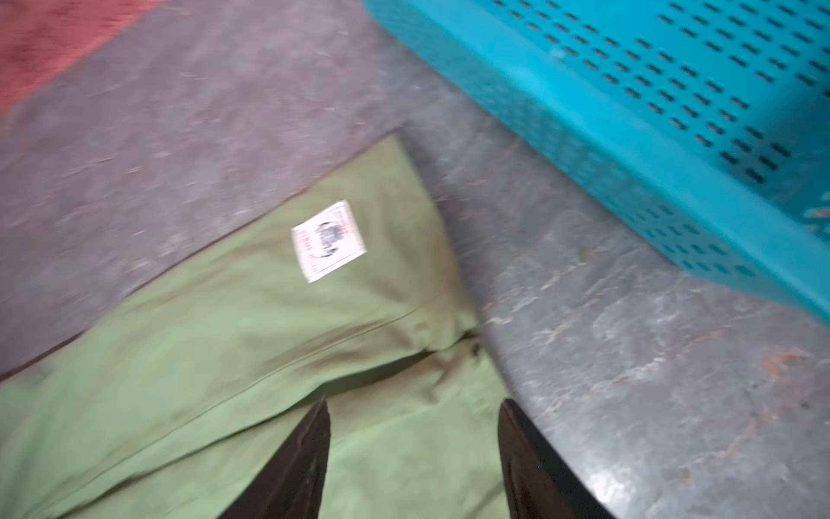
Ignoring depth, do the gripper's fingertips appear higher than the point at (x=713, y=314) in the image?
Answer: no
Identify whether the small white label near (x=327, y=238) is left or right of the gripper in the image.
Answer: left
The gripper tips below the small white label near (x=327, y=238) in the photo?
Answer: yes
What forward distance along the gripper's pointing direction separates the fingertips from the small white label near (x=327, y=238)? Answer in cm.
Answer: 12.0 cm
